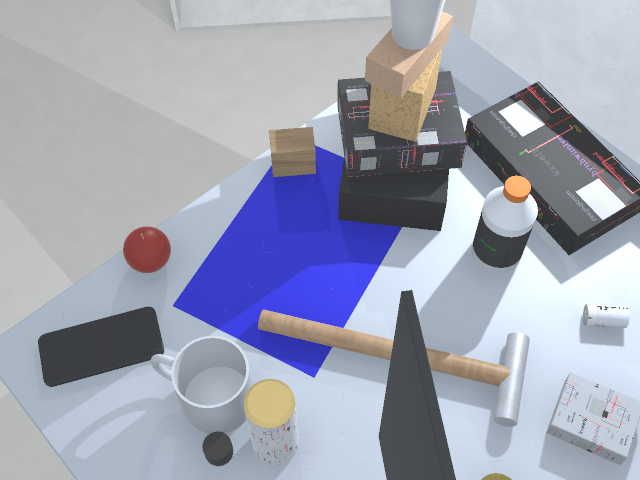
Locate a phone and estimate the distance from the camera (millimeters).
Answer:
(99, 346), 1056 millimeters

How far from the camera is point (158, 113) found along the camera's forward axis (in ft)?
7.58

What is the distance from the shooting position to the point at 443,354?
3.380ft

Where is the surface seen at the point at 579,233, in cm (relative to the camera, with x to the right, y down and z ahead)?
(32.7, -0.8, 108.9)

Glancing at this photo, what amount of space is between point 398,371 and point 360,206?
1.514 feet

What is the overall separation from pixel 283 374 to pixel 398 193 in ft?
0.89

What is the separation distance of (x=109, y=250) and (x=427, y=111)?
1196mm

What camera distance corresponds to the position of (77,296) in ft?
3.62

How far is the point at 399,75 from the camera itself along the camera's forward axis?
96.5 cm

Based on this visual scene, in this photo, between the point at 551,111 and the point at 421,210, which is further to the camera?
the point at 551,111

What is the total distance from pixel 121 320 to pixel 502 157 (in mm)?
540

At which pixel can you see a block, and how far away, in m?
[292, 151], 1.151 m

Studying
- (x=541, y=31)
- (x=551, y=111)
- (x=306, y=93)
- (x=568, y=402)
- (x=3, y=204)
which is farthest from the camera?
(x=306, y=93)

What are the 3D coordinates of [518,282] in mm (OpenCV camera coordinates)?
(254, 54, 1108)

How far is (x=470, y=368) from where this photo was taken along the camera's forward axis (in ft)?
3.35

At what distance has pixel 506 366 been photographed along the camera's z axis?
102.4 cm

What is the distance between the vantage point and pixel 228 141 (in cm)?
226.0

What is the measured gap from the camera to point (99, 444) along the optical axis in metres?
1.00

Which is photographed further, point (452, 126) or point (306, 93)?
point (306, 93)
